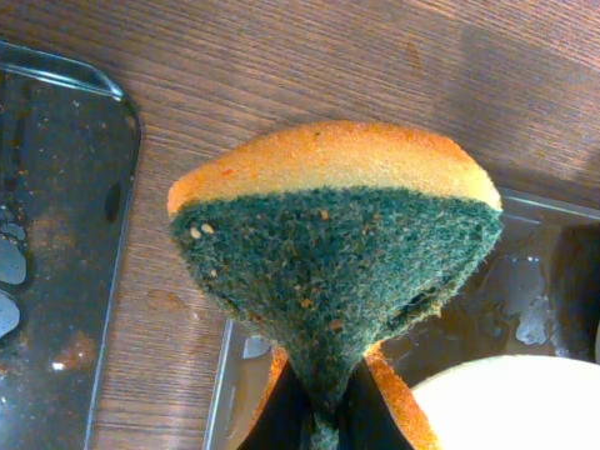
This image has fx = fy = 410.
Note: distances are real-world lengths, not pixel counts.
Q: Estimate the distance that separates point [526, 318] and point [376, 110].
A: Estimated: 16.4 cm.
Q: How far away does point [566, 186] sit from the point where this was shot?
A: Approximately 23.7 cm.
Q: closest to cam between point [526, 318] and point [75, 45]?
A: Closer: point [75, 45]
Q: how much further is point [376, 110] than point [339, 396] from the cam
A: 14.8 cm.
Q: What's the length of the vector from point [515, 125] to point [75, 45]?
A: It comes to 23.4 cm.
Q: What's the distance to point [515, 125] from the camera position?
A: Approximately 22.7 cm.
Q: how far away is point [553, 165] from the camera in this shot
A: Close to 23.4 cm.
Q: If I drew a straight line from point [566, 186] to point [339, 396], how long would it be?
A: About 23.7 cm apart.
